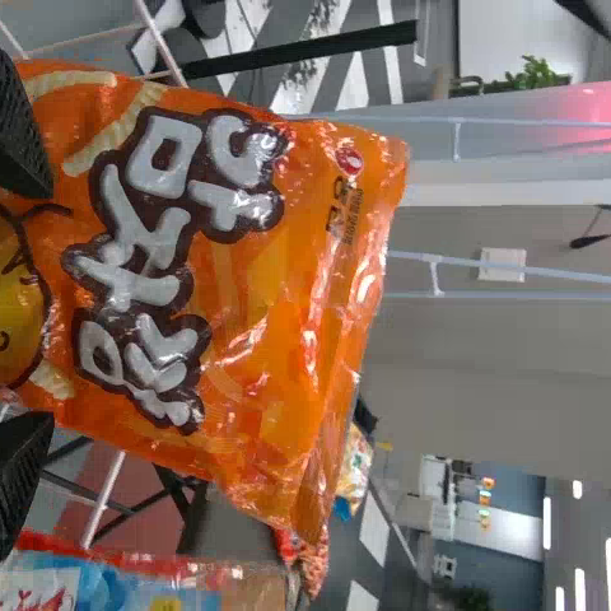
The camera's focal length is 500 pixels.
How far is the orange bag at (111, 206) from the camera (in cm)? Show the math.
Physical size ~ 12.9 cm
Edges: (60, 422), (141, 82)
Size in the image = sqrt((141 - 60)**2 + (422 - 82)**2) = 350 px
Depth = focal length * physical size / size in the image = 500 * 12.9 / 350 = 18.4 cm
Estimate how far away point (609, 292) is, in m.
1.212
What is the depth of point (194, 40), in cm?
203.4
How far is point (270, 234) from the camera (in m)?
0.175
